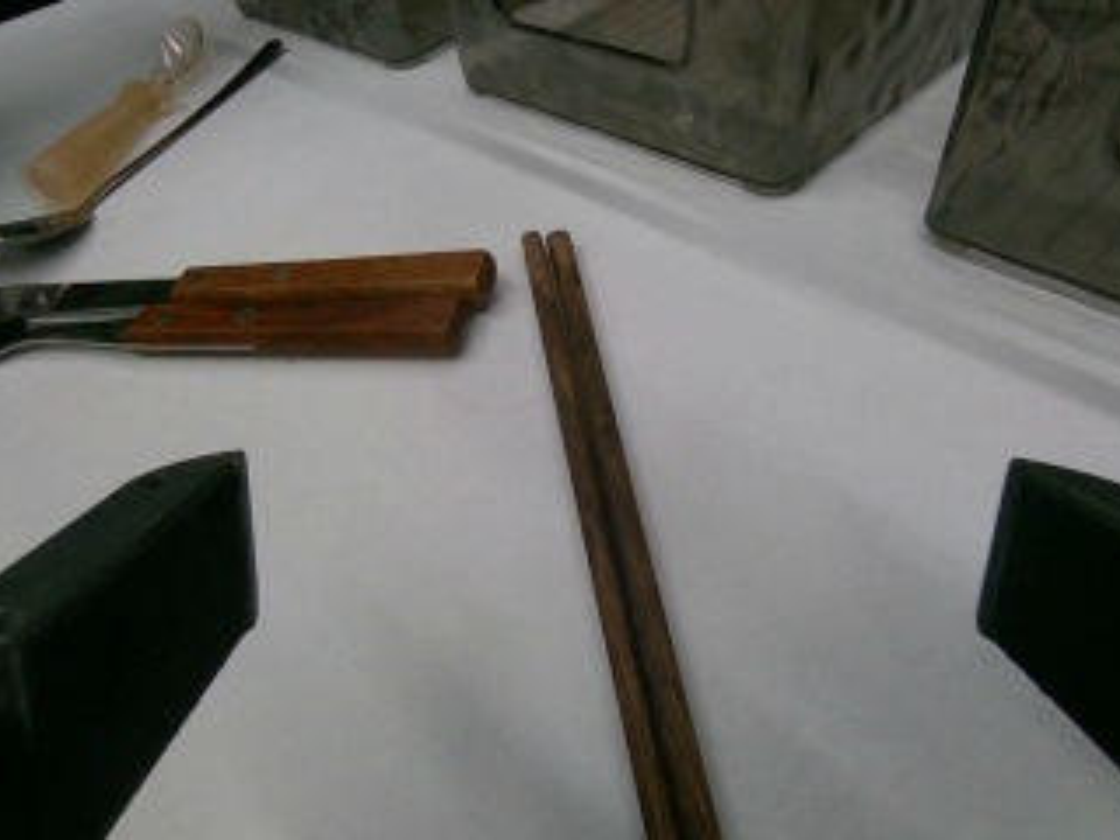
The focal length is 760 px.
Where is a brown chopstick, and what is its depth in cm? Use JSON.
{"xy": [670, 778], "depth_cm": 12.5}
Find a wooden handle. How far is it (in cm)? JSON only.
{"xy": [383, 323], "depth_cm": 19.8}
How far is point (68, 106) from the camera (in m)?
0.356
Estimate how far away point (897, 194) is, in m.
0.216
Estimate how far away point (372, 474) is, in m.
0.177
